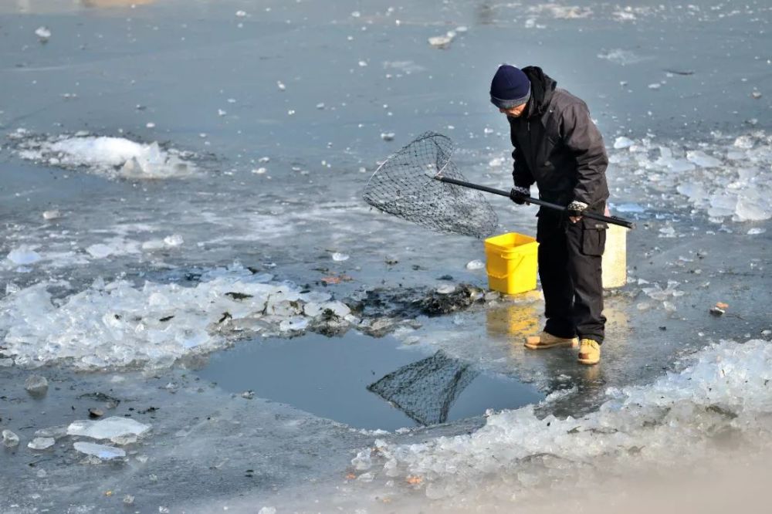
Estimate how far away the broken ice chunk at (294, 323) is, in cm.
1350.0
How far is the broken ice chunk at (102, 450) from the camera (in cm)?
1051.6
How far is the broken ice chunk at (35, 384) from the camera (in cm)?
1193.7
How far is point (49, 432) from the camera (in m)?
10.98
